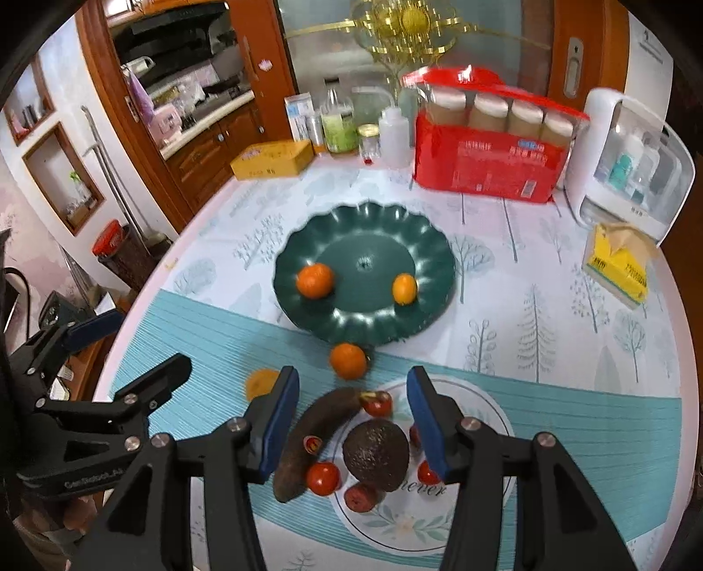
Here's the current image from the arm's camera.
**Question:** In the actual world, the white plate located at (411,524) is how far from the red package located at (460,157)?
**Answer:** That's roughly 49.8 centimeters.

**Question:** Nearer to camera: the small orange located at (316,280), or the dark green wavy plate located at (369,242)?
**Answer:** It's the small orange.

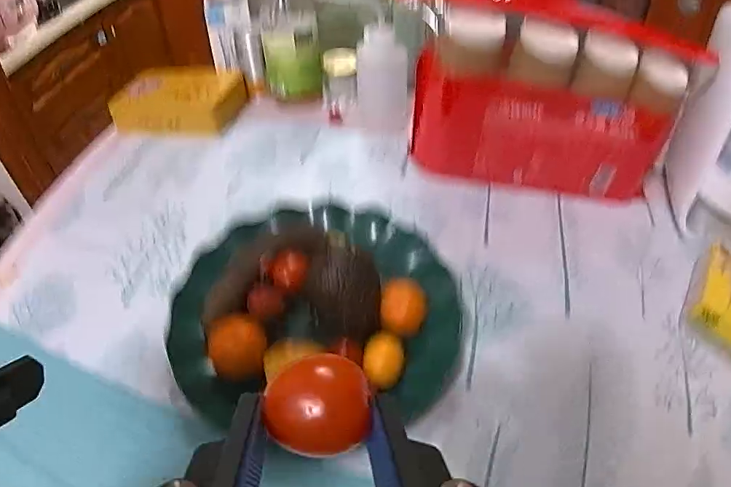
**Question:** In the actual world, the dark green wavy plate located at (400,251) is how far from the cherry tomato located at (315,408)?
**Answer:** That's roughly 29.8 centimeters.

**Question:** Nearer to camera: the cherry tomato located at (315,408), or the dark green wavy plate?
**Answer:** It's the cherry tomato.

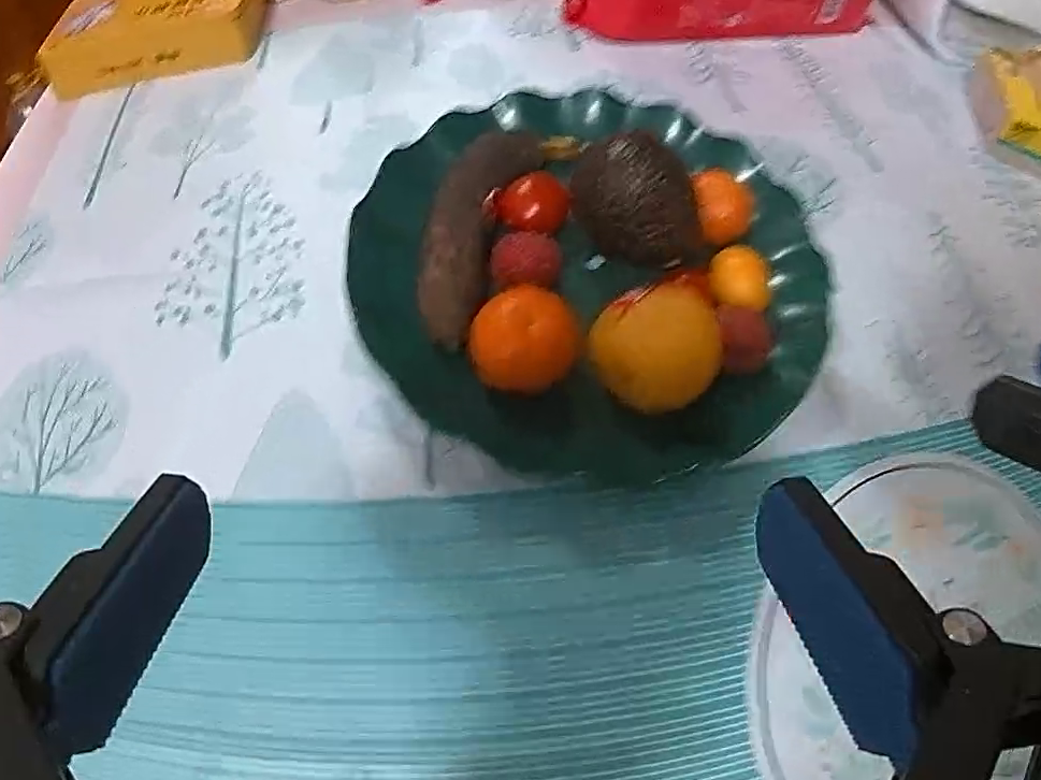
**Question:** In the actual world, the avocado located at (631,186) is how far from the smaller red tomato located at (535,205)?
**Answer:** That's roughly 4.9 centimeters.

